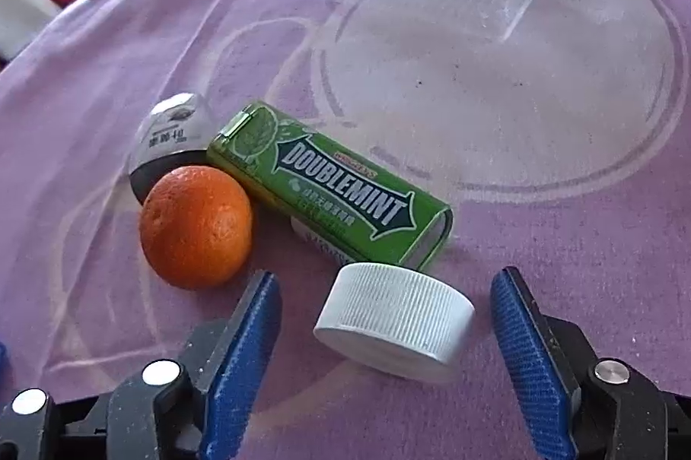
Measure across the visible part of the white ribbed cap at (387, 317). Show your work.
Actual size ≈ 3.3 cm
Edges: (328, 294), (462, 346)
Size in pixels = √((462 - 328)² + (346 - 294)²) = 144 px
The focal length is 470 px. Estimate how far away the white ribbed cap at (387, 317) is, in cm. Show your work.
Depth = focal length · actual size / size in pixels = 470 · 3.3 / 144 = 10.8 cm
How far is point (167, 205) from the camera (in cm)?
12.7
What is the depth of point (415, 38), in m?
0.19
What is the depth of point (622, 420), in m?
0.06
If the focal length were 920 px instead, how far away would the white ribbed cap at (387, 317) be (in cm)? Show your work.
Depth = focal length · actual size / size in pixels = 920 · 3.3 / 144 = 21.1 cm
